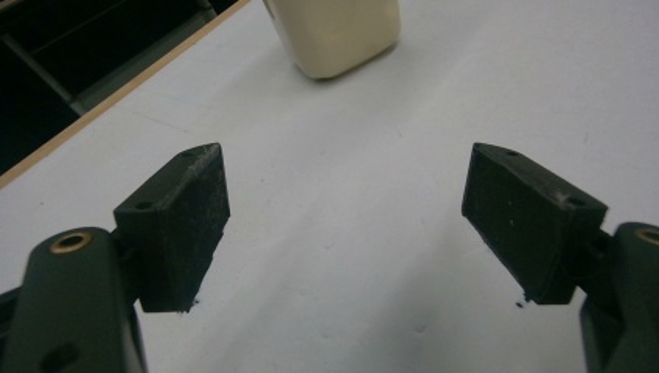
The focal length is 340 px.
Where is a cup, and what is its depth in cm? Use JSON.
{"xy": [338, 31], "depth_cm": 22.4}
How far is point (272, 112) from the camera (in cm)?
25.1
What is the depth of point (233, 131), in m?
0.251
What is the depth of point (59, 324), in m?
0.051
